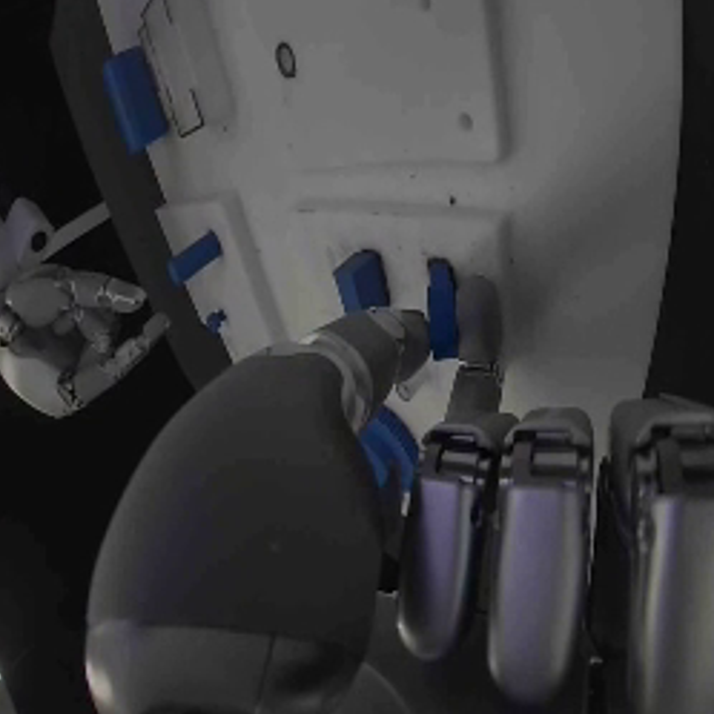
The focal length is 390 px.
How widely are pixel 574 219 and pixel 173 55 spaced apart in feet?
0.692

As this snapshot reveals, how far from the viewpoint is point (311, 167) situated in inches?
6.51

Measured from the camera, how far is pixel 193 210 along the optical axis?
268mm

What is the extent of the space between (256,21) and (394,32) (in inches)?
2.89

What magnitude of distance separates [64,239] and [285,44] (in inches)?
49.99

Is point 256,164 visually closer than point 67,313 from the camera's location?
Yes

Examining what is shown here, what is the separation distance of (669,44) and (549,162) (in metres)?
0.045

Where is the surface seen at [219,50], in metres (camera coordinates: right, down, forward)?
(-0.076, -0.132, 0.179)

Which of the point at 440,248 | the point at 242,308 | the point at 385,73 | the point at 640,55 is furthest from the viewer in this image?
the point at 242,308

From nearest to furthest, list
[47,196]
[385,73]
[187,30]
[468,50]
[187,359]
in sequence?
[468,50] → [385,73] → [187,30] → [187,359] → [47,196]

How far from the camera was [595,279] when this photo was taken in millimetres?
109

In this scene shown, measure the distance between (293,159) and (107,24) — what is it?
0.270 m

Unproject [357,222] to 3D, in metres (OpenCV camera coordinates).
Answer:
(0.000, -0.046, 0.161)

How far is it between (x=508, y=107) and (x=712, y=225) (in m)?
0.067

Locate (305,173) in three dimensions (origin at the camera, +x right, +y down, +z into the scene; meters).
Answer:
(-0.026, -0.072, 0.181)

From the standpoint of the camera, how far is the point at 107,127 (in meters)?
0.415

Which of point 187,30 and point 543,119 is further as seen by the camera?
point 187,30

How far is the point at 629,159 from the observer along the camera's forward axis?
8.5cm

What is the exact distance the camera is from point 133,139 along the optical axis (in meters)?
0.247

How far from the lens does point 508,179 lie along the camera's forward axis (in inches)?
4.52

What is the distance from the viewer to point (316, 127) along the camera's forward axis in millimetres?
151

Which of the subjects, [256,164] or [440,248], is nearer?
[440,248]

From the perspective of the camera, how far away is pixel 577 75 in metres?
0.085
